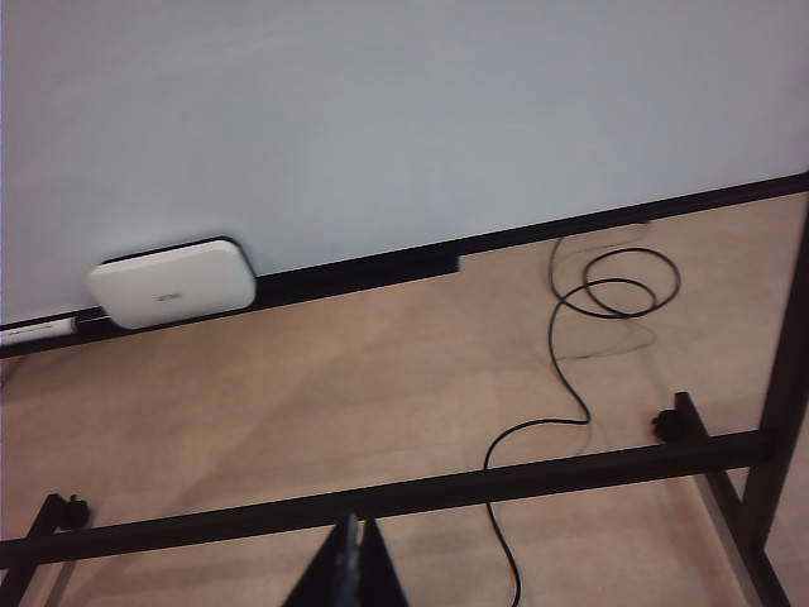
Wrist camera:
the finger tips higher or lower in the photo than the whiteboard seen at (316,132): lower
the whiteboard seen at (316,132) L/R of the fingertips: left
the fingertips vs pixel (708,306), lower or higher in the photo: lower
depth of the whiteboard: 40.9 cm
